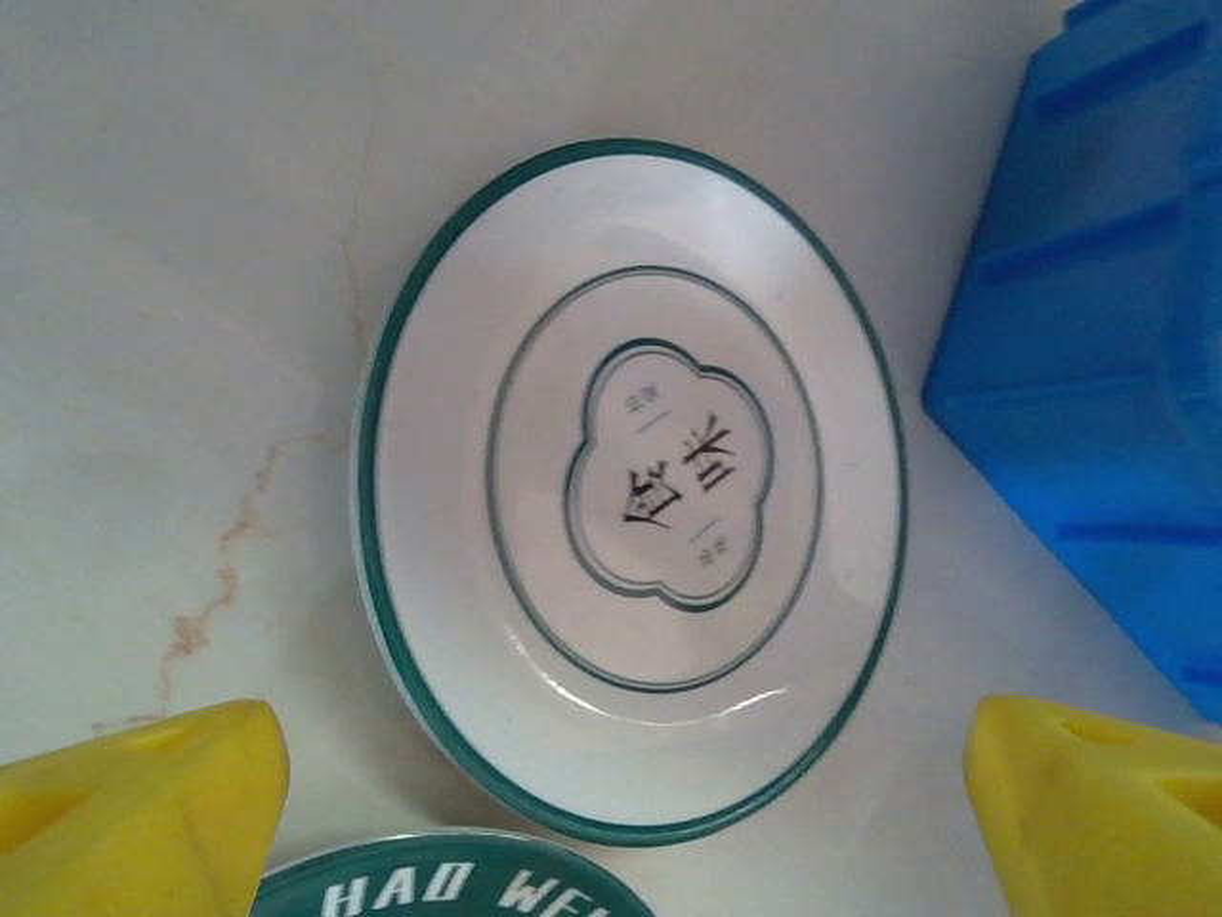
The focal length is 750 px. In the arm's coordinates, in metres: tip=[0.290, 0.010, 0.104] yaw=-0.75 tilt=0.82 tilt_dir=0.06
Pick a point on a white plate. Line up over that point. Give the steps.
White plate: pixel (631, 497)
Going straight down, the gripper lands at: (414, 665)
Gap right in the picture ≈ 0.063 m
Gap up in the picture ≈ 0.035 m
Picture right, in the arm's axes = (cos(yaw), sin(yaw)) = (cos(-0.75), sin(-0.75)) = (0.732, -0.682)
Picture up, in the arm's axes = (-sin(yaw), cos(yaw)) = (0.682, 0.732)
Move = gap right × picture right + gap up × picture up = 0.063 × (0.732, -0.682) + 0.035 × (0.682, 0.732) = (0.070, -0.017) m
New position = tip + move = (0.290, 0.010) + (0.070, -0.017) = (0.360, -0.007) m
Distance to move = √(0.070² + (-0.017)²) = 0.072 m
Lined up before the move (within 0.02 m)? 0.072 ≥ 0.02, so no
